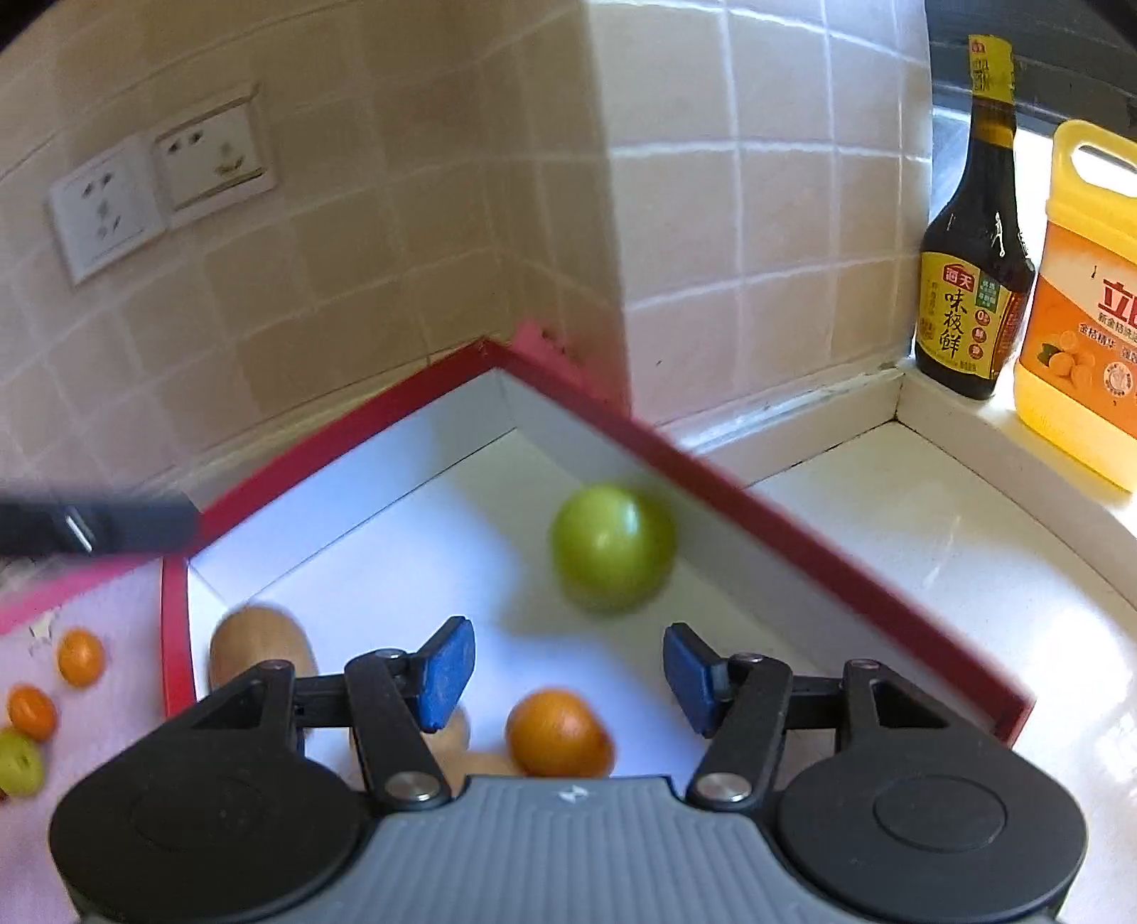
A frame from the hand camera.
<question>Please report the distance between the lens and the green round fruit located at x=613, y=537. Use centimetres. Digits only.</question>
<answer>20</answer>
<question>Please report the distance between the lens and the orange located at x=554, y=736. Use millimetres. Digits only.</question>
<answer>154</answer>
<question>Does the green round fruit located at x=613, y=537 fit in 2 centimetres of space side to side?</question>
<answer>no</answer>
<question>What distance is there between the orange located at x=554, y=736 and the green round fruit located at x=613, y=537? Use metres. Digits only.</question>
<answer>0.08</answer>
